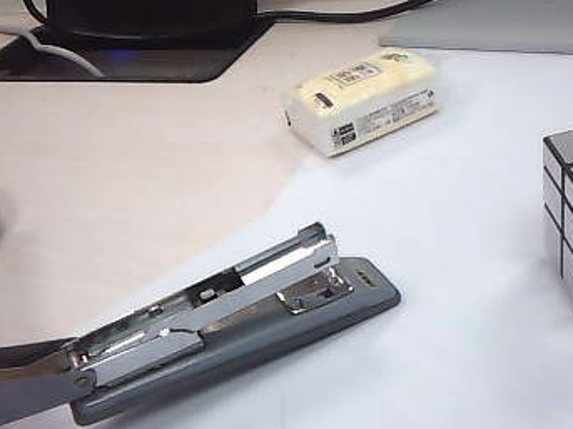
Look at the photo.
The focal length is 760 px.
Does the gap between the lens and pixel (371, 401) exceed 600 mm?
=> no
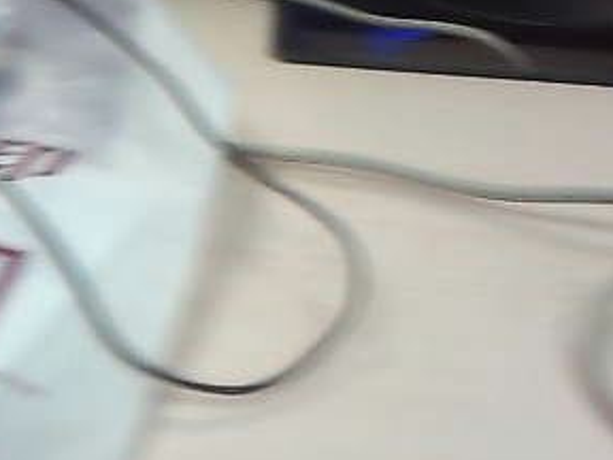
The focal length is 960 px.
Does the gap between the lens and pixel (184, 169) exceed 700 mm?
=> no
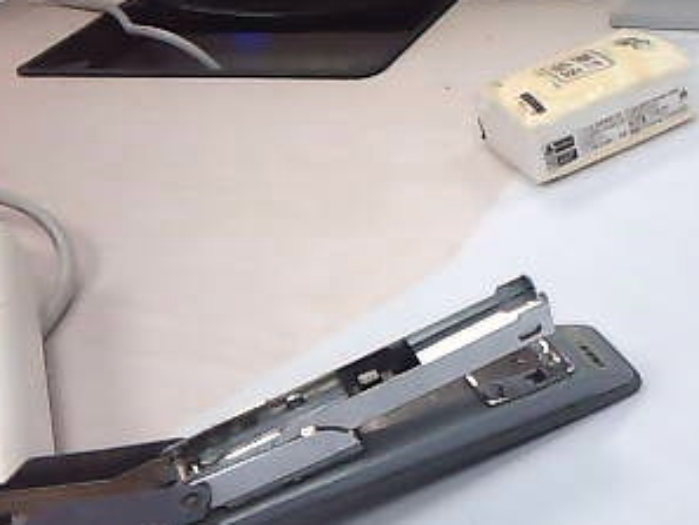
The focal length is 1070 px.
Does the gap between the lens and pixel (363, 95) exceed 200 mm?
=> yes
